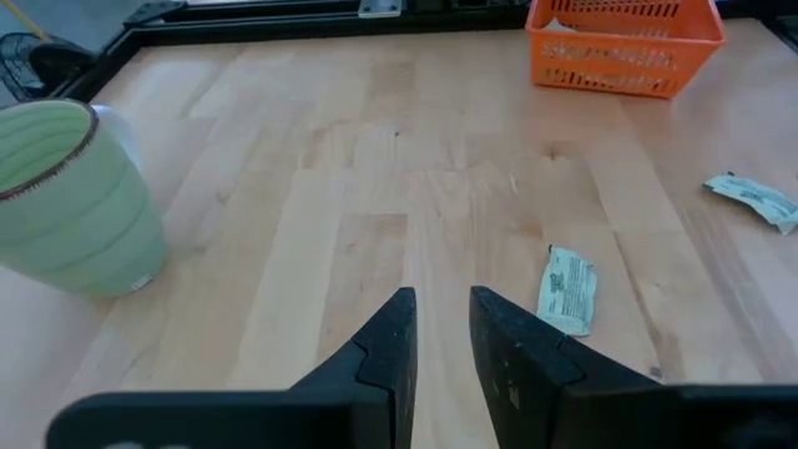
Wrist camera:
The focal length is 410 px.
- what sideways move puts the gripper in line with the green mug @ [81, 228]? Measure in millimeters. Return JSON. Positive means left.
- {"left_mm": 177}
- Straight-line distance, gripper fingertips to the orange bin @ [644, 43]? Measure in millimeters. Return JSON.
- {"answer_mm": 327}
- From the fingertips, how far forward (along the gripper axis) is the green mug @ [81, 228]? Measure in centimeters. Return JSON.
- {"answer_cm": 10}
